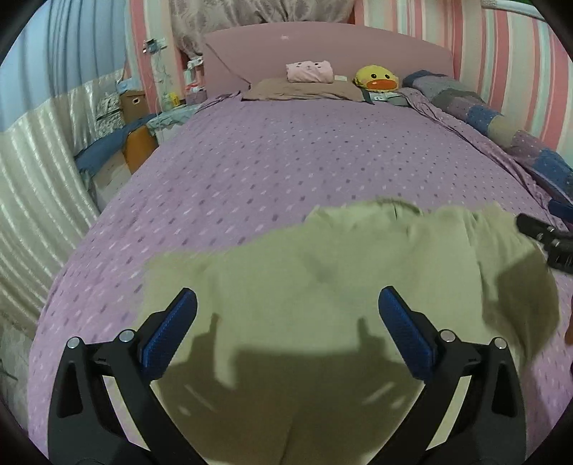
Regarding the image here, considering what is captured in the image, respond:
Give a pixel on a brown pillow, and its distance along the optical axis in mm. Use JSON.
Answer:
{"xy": [304, 92], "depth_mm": 1042}

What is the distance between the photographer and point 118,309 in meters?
0.231

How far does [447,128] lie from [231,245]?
1.084 meters

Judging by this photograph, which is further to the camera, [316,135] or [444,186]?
[316,135]

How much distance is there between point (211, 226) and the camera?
13.58 inches

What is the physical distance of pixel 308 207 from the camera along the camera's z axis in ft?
1.203

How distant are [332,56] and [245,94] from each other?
2.135 ft

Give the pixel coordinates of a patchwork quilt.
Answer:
[501, 125]

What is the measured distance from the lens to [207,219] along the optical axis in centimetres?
35.8

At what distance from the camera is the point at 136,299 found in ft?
0.808

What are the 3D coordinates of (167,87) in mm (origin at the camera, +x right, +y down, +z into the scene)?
(-942, -1158, 1343)

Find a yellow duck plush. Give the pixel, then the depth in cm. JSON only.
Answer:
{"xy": [377, 78], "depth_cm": 105.0}

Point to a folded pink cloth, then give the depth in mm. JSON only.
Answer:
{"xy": [309, 72], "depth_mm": 1081}

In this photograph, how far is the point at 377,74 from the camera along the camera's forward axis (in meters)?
1.048

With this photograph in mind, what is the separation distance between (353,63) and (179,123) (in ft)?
4.106

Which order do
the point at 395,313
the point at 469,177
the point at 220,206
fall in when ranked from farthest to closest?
the point at 469,177, the point at 220,206, the point at 395,313

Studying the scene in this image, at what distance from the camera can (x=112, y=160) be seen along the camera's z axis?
111.7 centimetres

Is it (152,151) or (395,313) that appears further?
(152,151)

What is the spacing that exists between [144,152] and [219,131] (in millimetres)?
1037

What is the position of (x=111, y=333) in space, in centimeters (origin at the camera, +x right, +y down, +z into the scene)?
(-22.8, 13.7, 20.4)

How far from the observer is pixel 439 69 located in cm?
102.9

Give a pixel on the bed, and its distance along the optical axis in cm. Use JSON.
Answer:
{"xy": [287, 161], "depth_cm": 49.0}

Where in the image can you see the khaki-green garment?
(322, 272)
